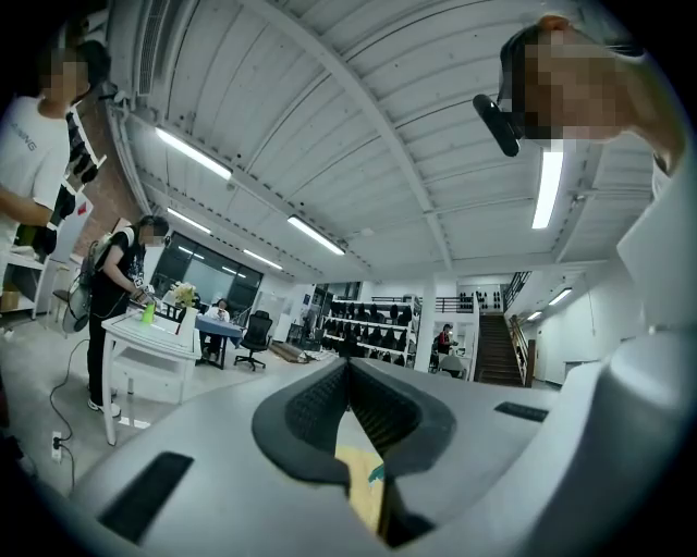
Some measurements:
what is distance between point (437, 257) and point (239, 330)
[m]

3.80 m

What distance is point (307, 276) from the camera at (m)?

5.02 m

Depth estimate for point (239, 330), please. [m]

2.27 m

